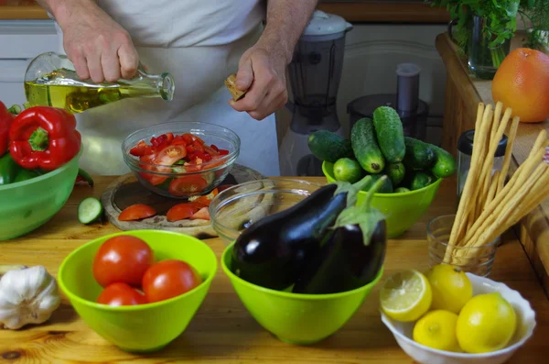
Need depth of the green bowl with eggplant at column 309, row 264 from the camera. I need it in centimeters. 109
Compared with the green bowl with tomatoes at column 138, row 316, is the green bowl with cucumber at column 385, row 159 farther from the camera? (yes/no) Yes
the green plastic bowl at column 296, row 307 or the blender at column 314, row 91 nearer to camera green plastic bowl
Which has the lower depth value, pixel column 142, row 256 or pixel column 24, row 187? pixel column 142, row 256
How far does the camera sit from pixel column 544, row 17 (centimeters)? 168
Report the depth value at pixel column 171, row 34. I need it in centimeters. 167
